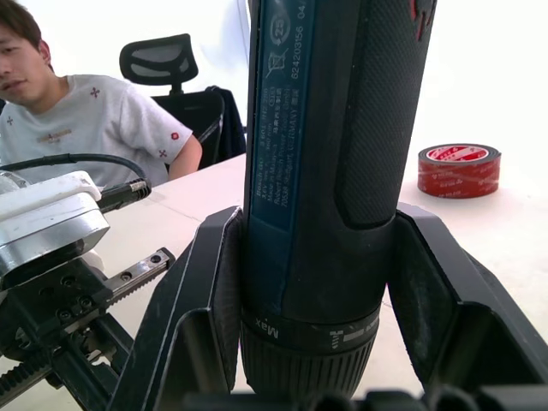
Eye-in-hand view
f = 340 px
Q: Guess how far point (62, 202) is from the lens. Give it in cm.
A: 13.9 cm
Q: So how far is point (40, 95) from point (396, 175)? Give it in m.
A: 1.026 m
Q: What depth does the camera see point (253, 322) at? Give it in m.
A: 0.083 m
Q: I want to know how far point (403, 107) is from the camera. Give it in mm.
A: 64 mm
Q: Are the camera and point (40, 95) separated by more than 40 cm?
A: Yes
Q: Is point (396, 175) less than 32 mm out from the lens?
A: No
